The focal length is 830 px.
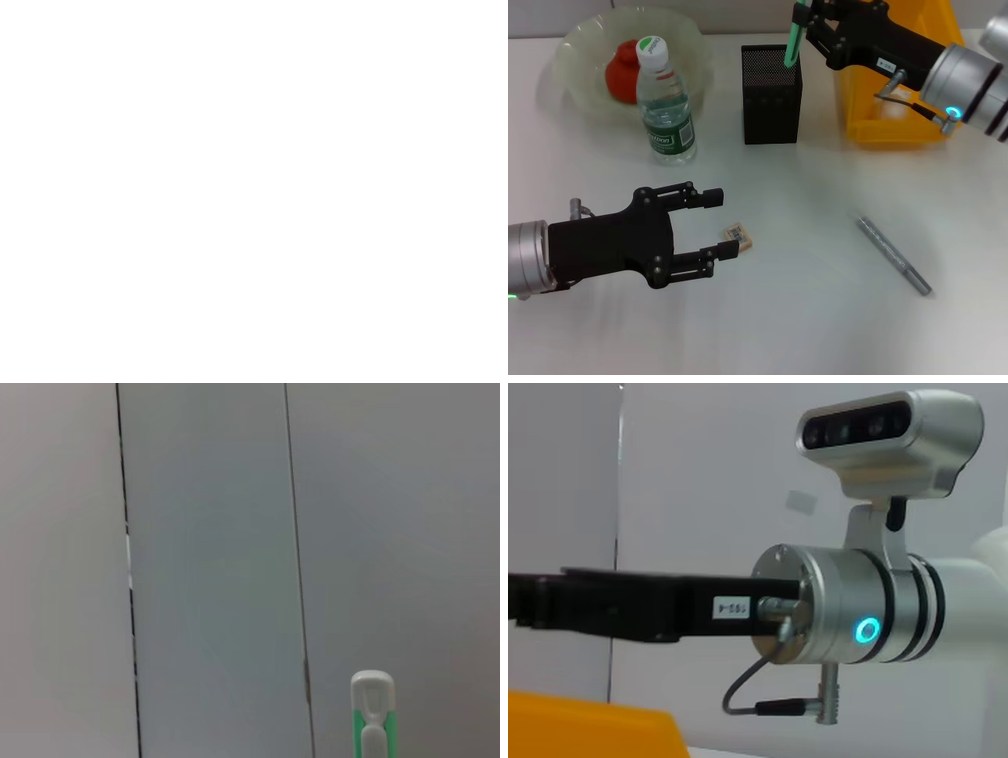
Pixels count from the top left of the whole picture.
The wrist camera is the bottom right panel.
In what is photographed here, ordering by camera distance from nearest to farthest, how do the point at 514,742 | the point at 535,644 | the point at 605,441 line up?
the point at 514,742
the point at 535,644
the point at 605,441

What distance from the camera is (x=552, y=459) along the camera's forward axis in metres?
0.816

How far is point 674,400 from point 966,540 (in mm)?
341

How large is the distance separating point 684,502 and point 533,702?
40.0cm

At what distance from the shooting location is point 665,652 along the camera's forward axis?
2.967 feet

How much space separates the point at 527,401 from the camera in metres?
0.775

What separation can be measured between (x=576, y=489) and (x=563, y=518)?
4.0 cm

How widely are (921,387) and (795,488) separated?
16.2cm

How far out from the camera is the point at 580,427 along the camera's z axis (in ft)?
2.839

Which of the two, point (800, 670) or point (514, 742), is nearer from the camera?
point (514, 742)

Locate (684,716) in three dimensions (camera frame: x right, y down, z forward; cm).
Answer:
(-7.9, 15.9, 90.1)

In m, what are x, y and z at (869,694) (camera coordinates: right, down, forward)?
(0.115, 0.129, 0.850)

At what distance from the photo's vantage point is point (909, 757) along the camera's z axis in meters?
0.840

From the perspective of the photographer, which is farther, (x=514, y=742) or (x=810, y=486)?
(x=810, y=486)

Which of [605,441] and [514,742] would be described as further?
[605,441]

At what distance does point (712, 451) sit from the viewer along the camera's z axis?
0.889m

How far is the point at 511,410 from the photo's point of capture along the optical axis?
2.438ft

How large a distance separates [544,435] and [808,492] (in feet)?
0.867

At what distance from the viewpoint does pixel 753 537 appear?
0.881m

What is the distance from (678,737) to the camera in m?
0.510

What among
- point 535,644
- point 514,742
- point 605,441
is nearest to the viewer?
point 514,742

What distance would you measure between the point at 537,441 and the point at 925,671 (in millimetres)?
437

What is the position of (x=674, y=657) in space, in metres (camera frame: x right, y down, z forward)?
(-0.091, 0.096, 0.906)
